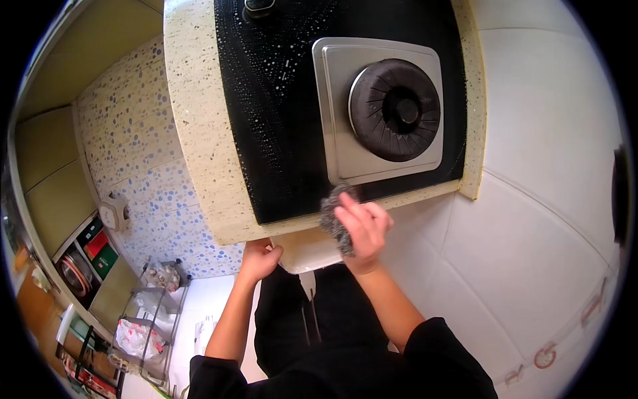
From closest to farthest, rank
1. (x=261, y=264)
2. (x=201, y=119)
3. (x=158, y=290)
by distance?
1. (x=201, y=119)
2. (x=261, y=264)
3. (x=158, y=290)

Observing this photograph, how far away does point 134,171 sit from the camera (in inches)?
36.43

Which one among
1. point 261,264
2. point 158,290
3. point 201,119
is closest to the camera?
point 201,119

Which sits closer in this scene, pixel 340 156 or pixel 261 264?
pixel 340 156

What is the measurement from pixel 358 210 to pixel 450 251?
1.256 ft

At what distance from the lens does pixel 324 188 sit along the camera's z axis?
324 millimetres

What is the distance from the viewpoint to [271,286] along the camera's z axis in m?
0.698

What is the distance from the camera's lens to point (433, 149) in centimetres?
33.1

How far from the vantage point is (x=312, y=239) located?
21.97 inches

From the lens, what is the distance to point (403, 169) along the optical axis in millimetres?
333

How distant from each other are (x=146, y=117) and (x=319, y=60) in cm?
120.6

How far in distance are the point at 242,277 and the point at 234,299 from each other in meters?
0.052

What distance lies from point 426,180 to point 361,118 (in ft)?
0.690

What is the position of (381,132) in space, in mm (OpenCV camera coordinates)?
(94, -86, 264)

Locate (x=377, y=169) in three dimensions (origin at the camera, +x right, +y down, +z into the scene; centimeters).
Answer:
(10.5, -4.1, 32.2)

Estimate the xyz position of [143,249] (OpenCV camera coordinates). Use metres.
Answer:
(-1.283, 0.412, 1.119)

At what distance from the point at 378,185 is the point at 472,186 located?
23.9 cm

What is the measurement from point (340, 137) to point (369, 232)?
152 mm

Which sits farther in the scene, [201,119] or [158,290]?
[158,290]

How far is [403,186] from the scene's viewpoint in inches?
14.09

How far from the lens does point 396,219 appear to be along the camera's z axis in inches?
27.00

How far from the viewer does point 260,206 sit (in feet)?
1.052
